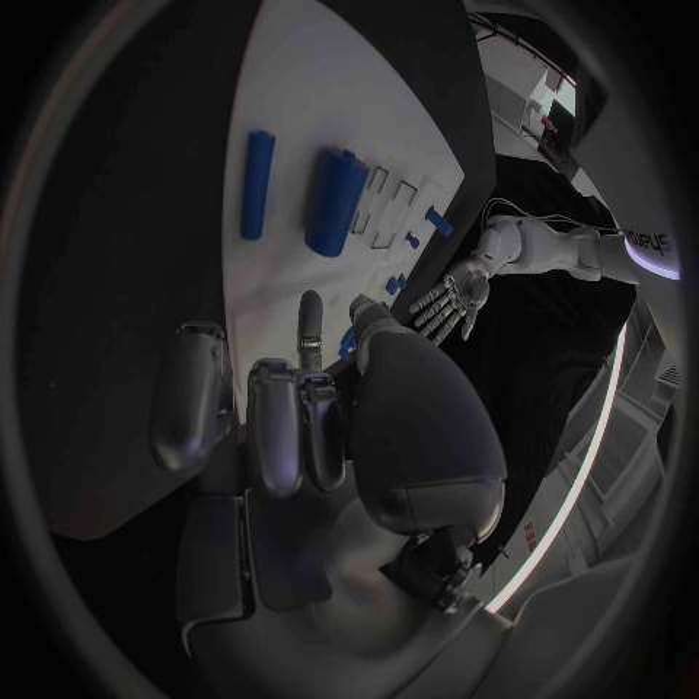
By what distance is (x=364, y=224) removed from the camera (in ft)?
0.564

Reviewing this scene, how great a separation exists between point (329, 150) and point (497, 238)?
1.558 feet

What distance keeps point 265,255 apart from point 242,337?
0.066 m

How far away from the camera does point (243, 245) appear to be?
0.110m

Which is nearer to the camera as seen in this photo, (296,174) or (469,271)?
(296,174)

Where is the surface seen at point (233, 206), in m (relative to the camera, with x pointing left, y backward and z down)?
(0.060, -0.087, -0.062)

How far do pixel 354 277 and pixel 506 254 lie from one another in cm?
41.0

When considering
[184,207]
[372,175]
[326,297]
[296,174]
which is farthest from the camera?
[326,297]

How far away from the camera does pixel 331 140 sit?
9.7cm

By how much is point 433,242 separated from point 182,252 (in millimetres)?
438

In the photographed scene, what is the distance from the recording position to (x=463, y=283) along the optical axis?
0.391 metres

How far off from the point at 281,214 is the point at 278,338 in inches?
4.57

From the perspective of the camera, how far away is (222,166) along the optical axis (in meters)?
0.070

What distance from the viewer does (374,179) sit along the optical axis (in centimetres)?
14.4

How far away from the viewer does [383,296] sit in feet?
1.185

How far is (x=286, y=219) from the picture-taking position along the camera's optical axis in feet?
0.395

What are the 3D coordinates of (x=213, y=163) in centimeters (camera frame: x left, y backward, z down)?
(6.3, -6.6, -7.1)

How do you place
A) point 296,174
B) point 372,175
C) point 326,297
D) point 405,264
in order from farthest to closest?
point 405,264, point 326,297, point 372,175, point 296,174

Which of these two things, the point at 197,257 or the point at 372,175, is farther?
the point at 372,175

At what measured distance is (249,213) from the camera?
0.091 metres

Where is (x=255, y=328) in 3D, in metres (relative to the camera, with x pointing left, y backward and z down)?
(0.081, -0.169, -0.014)

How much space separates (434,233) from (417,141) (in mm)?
245

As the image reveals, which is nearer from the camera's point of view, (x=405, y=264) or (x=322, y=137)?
(x=322, y=137)
